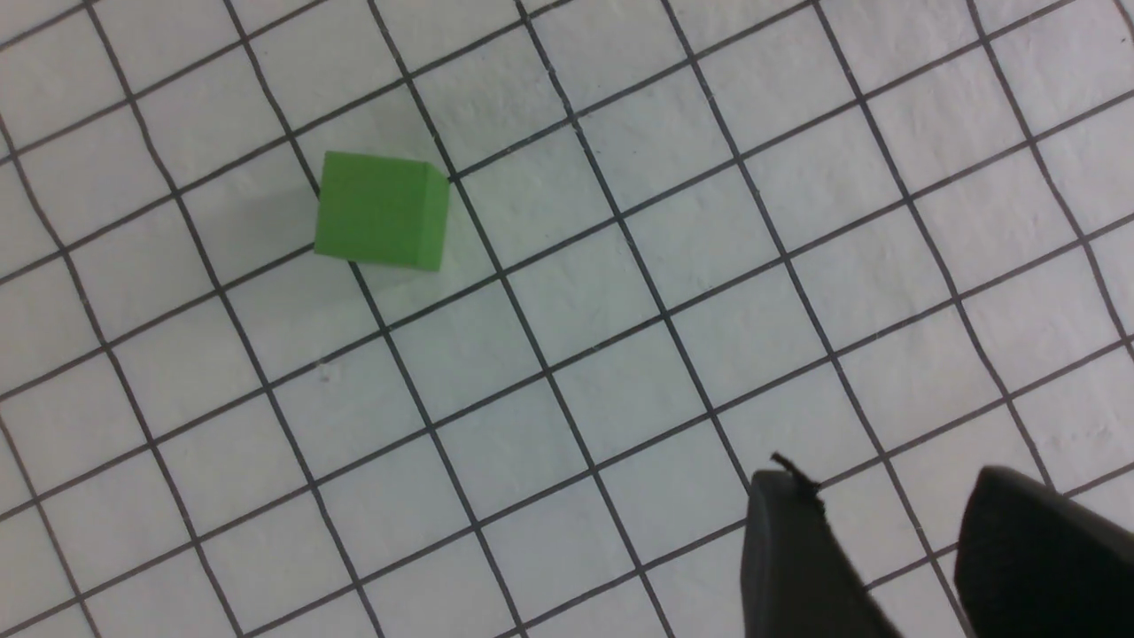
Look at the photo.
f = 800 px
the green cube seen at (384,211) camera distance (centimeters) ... 26.2
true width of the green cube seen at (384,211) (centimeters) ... 4.4
